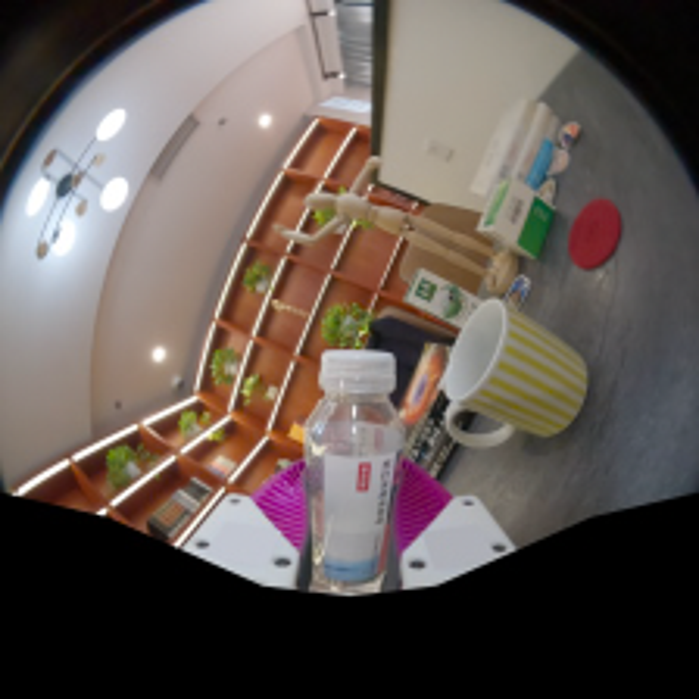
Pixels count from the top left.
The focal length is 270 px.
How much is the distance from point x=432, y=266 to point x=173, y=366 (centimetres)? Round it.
239 cm.
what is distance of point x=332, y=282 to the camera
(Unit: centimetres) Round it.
243 cm.
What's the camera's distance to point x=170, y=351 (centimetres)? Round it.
207 cm.
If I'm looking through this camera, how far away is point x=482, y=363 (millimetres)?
199 mm.
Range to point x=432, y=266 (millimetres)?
950 mm.
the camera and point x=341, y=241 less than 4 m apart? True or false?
True.
